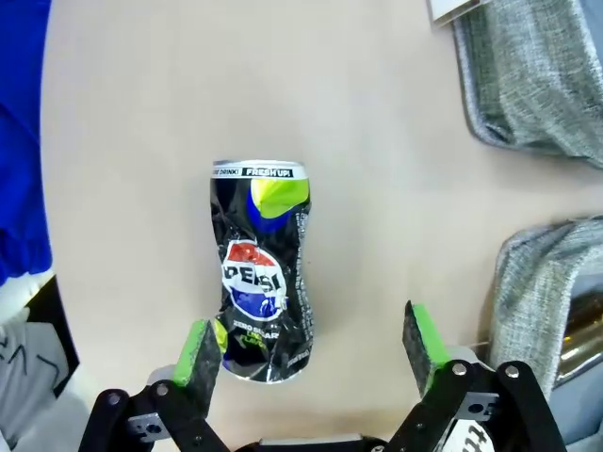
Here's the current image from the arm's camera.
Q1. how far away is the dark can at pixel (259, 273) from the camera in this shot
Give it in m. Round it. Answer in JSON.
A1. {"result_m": 0.18}

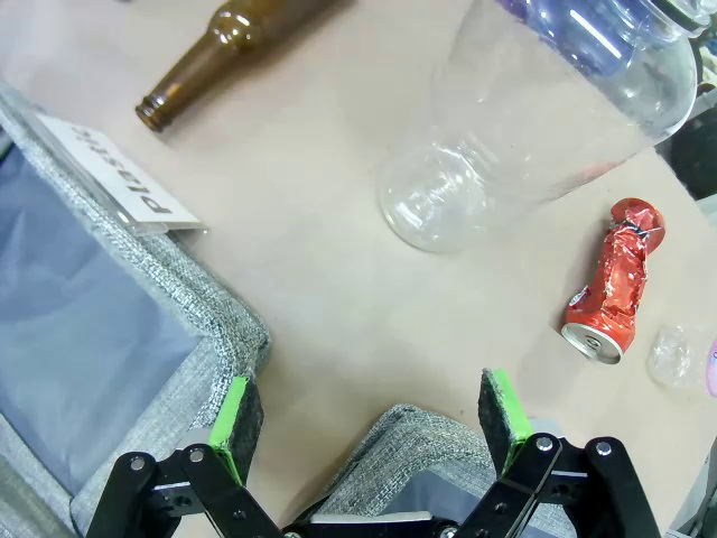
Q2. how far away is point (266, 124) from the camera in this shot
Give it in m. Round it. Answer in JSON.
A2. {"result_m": 0.27}

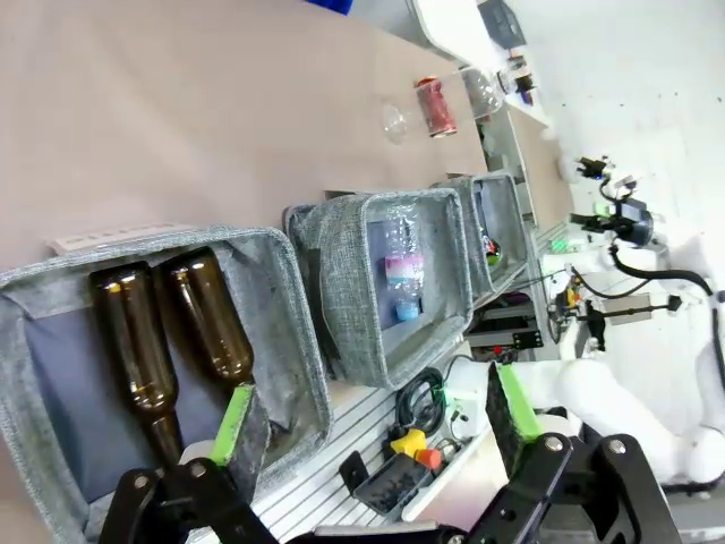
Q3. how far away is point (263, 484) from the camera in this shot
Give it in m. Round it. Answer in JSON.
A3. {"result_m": 0.33}

